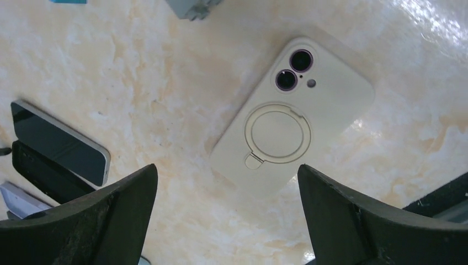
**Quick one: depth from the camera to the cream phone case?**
19.8 cm

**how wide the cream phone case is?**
7.5 cm

